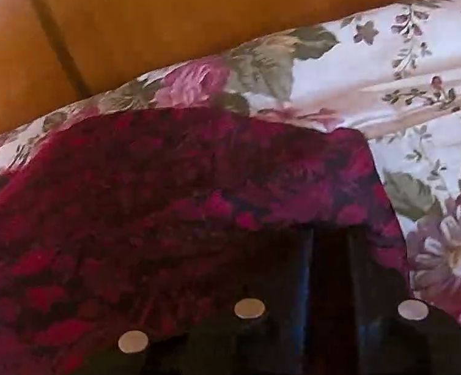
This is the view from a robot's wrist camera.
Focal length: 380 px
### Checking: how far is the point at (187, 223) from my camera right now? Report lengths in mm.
126 mm

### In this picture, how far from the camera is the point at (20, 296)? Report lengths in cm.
11.7 cm

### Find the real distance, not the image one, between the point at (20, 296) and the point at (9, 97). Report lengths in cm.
25.6 cm

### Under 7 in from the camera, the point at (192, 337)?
Yes

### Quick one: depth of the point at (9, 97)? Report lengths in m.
0.302 m

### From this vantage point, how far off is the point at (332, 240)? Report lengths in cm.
10.7 cm

